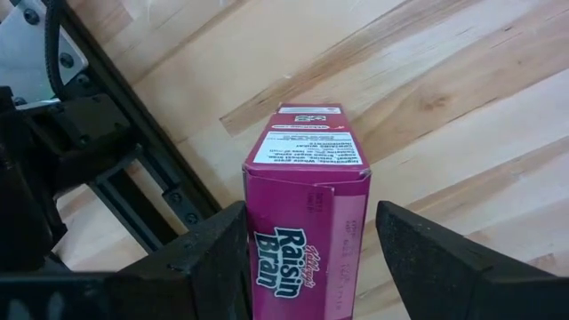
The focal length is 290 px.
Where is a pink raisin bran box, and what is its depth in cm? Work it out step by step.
Pixel: (307, 190)
Endpoints: (248, 211), (365, 211)
Size in pixels = 365 - 248 = 117 px
Physical size ≈ 3.9 cm
Distance from the camera = focal length · physical size / size in pixels = 290 · 3.9 / 117 = 9.7 cm
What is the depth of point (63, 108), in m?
0.160
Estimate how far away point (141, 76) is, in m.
0.208
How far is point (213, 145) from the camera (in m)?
0.222
